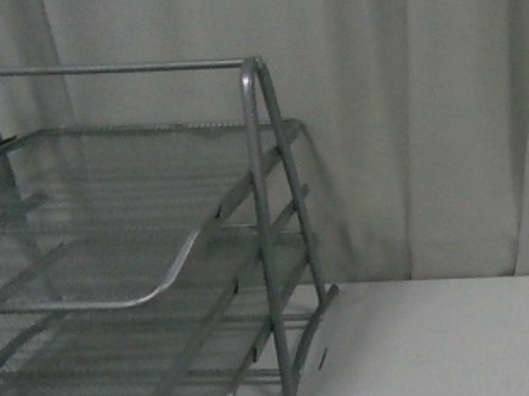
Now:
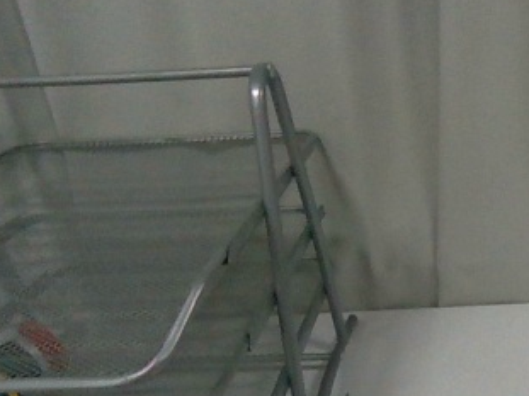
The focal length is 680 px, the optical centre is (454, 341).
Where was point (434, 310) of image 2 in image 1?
[408, 282]
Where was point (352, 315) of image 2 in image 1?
[334, 285]
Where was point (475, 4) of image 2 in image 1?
[438, 9]
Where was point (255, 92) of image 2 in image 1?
[246, 81]
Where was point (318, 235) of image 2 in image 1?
[302, 210]
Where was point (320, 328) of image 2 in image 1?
[304, 297]
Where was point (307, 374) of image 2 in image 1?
[290, 332]
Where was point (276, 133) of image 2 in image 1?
[265, 119]
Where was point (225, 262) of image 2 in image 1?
[217, 216]
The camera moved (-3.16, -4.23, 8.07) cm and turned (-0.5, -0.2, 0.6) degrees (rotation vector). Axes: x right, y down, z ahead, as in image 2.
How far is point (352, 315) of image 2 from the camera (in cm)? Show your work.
Match in image 1: (334, 285)
Lens distortion: small
Without the rotation = (334, 285) rotated by (0.5, 0.2, -0.6) degrees = (336, 280)
Parallax in y = 280 - 315 = -35 px
Pixels from centre = 280 - 341 = -61 px
Depth = (focal length * move down - pixels from centre * move ahead) / parallax = (680 * (-4.23) - (-61) * 8.07) / (-35) = (-2876.4 - (-492.27)) / (-35) = -2384.13 / (-35) = 68.1 cm
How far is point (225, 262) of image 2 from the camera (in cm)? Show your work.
Match in image 1: (217, 216)
Lens distortion: small
Without the rotation = (217, 216) rotated by (0.5, 0.2, -0.6) degrees = (218, 212)
Parallax in y = 212 - 262 = -50 px
Pixels from centre = 212 - 341 = -129 px
Depth = (focal length * move down - pixels from centre * move ahead) / parallax = (680 * (-4.23) - (-129) * 8.07) / (-50) = (-2876.4 - (-1041.03)) / (-50) = -1835.37 / (-50) = 36.7 cm
